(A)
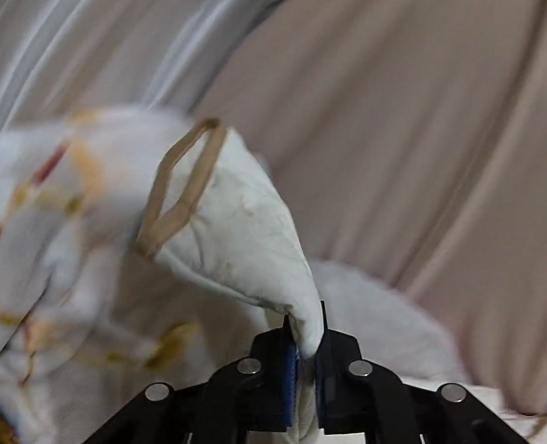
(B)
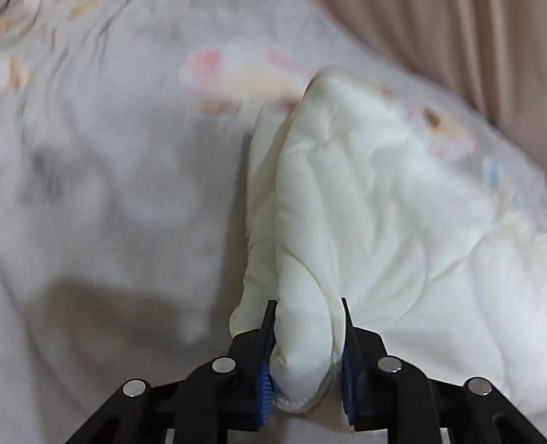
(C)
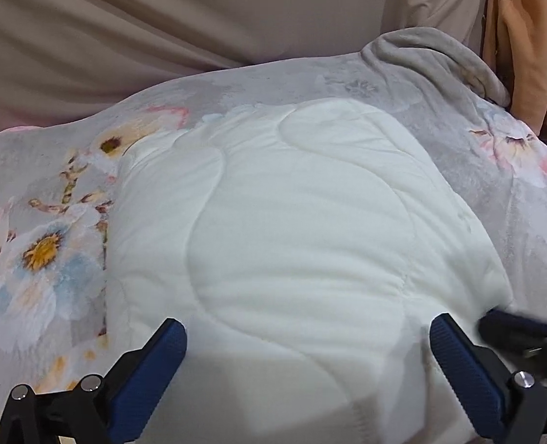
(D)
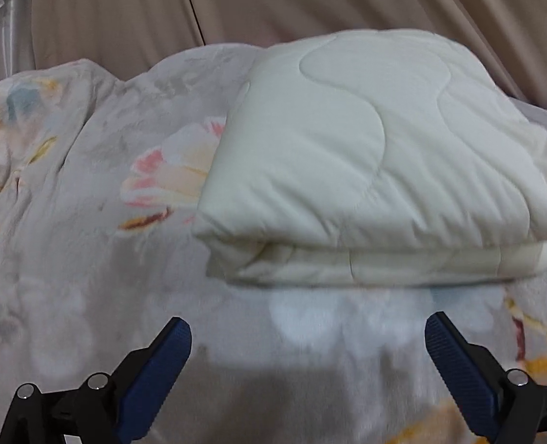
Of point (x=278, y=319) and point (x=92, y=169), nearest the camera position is point (x=278, y=319).
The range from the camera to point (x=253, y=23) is 416 millimetres.
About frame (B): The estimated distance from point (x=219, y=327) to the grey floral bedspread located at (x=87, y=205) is 107 millimetres.
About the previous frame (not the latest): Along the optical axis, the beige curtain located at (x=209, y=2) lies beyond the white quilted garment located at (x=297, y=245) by 279 millimetres.
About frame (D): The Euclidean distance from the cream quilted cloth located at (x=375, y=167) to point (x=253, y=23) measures 421 millimetres.
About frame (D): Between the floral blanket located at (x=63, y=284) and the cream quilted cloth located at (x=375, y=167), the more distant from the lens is the floral blanket.
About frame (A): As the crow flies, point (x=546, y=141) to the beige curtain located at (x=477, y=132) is 88 millimetres.
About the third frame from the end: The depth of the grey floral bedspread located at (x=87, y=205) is 157 millimetres.
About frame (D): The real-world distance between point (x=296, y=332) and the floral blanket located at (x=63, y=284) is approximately 191 millimetres.
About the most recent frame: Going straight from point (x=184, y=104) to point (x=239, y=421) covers 384 millimetres.
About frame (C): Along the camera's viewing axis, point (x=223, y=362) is 111 millimetres out.
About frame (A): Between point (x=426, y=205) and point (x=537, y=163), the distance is 151 millimetres.
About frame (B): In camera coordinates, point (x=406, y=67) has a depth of 518 millimetres.
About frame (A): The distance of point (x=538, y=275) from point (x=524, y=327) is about 91 millimetres.
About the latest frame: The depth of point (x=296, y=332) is 161 millimetres.
